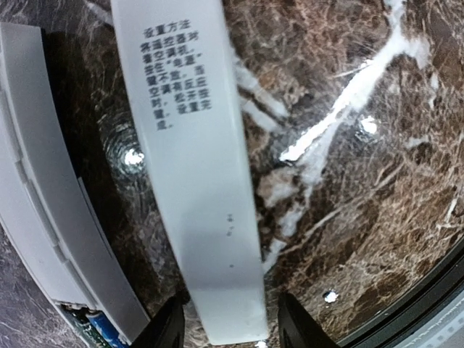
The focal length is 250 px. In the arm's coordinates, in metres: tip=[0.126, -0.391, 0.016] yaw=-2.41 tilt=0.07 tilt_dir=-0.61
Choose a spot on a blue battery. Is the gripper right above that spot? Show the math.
Blue battery: pixel (98, 320)
Where the gripper would land: (231, 307)
Offset right in the picture ≈ -0.049 m
Offset up in the picture ≈ 0.009 m (as if seen from straight overhead; perspective puts the point's pixel below the landing spot)
Picture right, in the arm's axes = (cos(yaw), sin(yaw)) = (cos(-2.41), sin(-2.41)) = (-0.744, -0.668)
Picture up, in the arm's axes = (-sin(yaw), cos(yaw)) = (0.668, -0.744)
Move = offset right × picture right + offset up × picture up = -0.049 × (-0.744, -0.668) + 0.009 × (0.668, -0.744) = (0.042, 0.026) m
New position = tip + move = (0.126, -0.391) + (0.042, 0.026) = (0.168, -0.365) m
Length of the move = √(0.042² + 0.026²) = 0.049 m
Lined up (within 0.02 m)? 0.049 ≥ 0.02, so no
